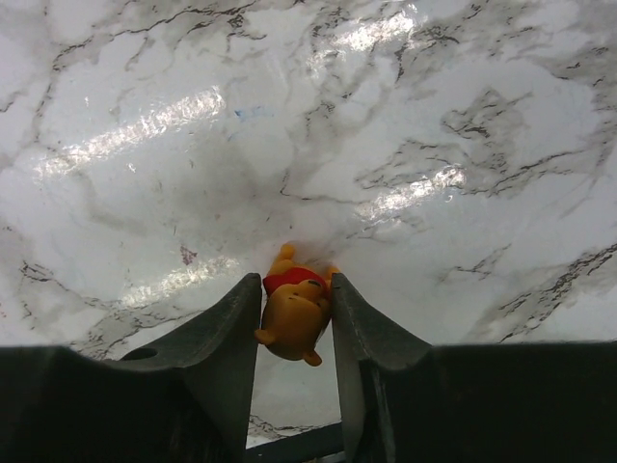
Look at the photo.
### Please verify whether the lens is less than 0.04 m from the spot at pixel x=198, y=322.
No

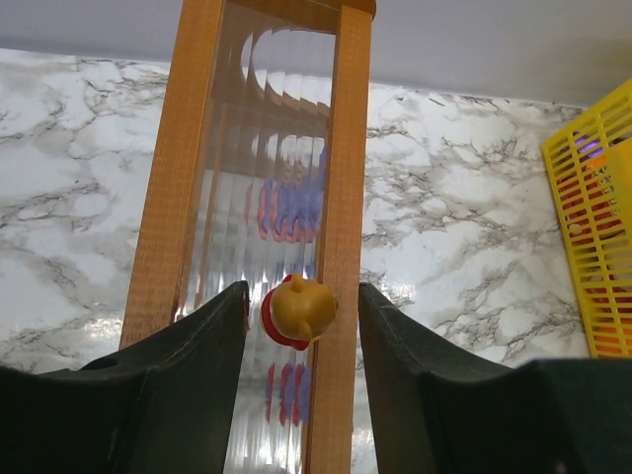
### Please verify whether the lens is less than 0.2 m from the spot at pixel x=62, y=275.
No

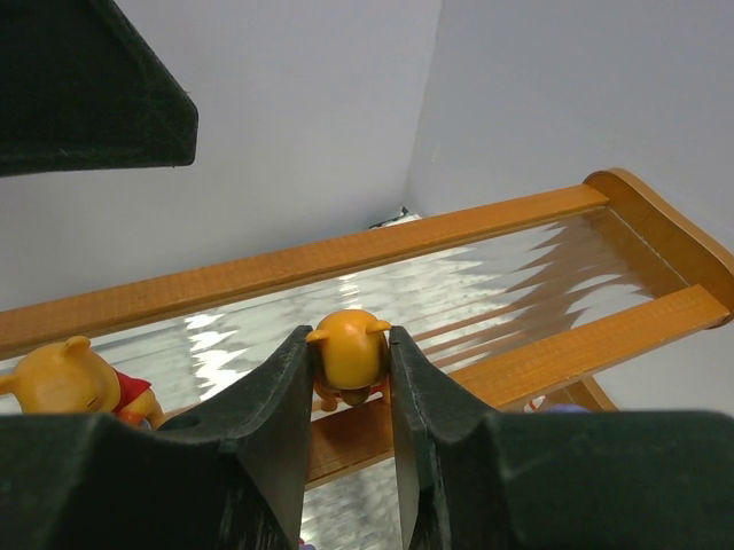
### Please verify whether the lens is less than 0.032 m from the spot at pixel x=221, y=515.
No

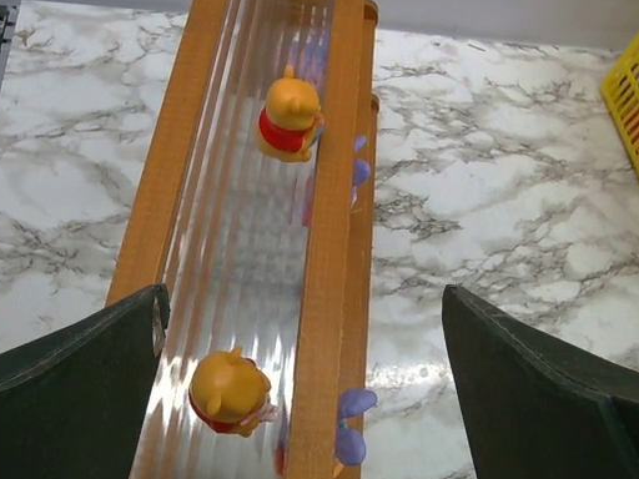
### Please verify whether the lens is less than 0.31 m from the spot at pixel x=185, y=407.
Yes

